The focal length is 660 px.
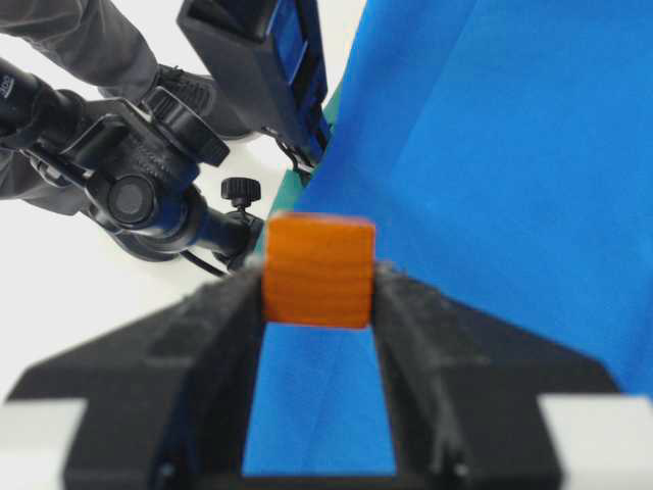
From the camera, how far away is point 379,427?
1.343ft

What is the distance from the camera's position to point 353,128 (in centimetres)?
41.4

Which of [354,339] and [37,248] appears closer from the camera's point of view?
[354,339]

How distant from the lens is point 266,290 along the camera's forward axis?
153 mm

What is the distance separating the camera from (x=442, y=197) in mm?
418

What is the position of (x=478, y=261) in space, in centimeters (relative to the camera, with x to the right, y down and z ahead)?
(9.6, 0.5, 41.1)

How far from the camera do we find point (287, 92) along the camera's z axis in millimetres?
234

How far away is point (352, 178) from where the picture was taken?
0.419m

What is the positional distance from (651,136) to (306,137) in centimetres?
22.9

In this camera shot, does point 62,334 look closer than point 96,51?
No

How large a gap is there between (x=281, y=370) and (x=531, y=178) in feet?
0.647

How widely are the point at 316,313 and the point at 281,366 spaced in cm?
27.4

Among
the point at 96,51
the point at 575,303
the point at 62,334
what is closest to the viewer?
the point at 575,303

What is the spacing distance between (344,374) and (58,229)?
96.8cm

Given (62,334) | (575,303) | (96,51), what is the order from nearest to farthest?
1. (575,303)
2. (96,51)
3. (62,334)

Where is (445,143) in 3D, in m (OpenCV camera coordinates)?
(0.078, -0.070, 0.419)

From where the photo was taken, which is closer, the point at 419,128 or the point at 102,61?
the point at 419,128

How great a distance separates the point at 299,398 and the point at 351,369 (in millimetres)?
38

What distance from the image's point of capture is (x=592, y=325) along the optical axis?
398 mm

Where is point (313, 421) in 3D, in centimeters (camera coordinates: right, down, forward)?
(-0.5, 10.4, 41.5)

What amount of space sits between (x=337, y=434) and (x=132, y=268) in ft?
2.876

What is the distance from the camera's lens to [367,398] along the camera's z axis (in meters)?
0.412

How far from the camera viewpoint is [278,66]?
0.684 feet
